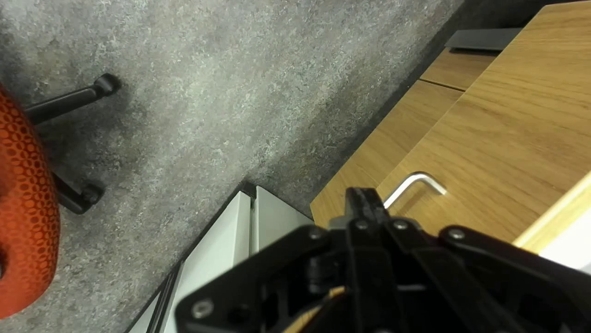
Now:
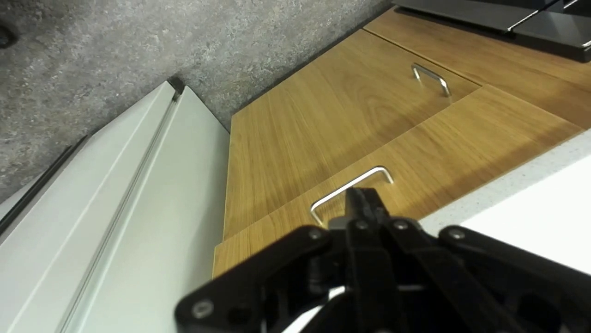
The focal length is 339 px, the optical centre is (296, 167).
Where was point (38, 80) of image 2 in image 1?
[127, 221]
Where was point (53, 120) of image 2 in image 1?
[147, 252]
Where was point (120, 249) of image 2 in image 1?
out of view
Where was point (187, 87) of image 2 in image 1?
[258, 186]
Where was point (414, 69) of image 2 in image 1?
hidden
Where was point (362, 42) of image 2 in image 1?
[427, 96]
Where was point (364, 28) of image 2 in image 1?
[423, 79]
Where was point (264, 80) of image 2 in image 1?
[330, 156]
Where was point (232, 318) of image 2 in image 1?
on the gripper
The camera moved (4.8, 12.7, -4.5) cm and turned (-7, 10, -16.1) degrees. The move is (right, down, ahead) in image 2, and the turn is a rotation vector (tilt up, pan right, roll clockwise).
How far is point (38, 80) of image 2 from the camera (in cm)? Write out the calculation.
Match in image 1: (127, 221)
Lens distortion: small
With the camera's turn undone = (127, 221) rotated by (7, -10, 16.1) degrees = (43, 120)
Shift in y = 120 − 80 = 40 px
Pixels from centre = 120 − 167 = -47 px
Depth = (focal length × move down − pixels from centre × move ahead) ÷ shift = (339 × 12.7 − (-47) × (-4.5)) ÷ 40 = (4305.3 − 211.5) ÷ 40 = 4093.8 ÷ 40 = 102.3 cm
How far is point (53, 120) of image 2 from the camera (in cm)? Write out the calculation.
Match in image 1: (147, 252)
Lens distortion: small
With the camera's turn undone = (147, 252) rotated by (7, -10, 16.1) degrees = (59, 159)
Shift in y = 159 − 120 = 39 px
Pixels from centre = 159 − 167 = -8 px
Depth = (focal length × move down − pixels from centre × move ahead) ÷ shift = (339 × 12.7 − (-8) × (-4.5)) ÷ 39 = (4305.3 − 36) ÷ 39 = 4269.3 ÷ 39 = 109.5 cm
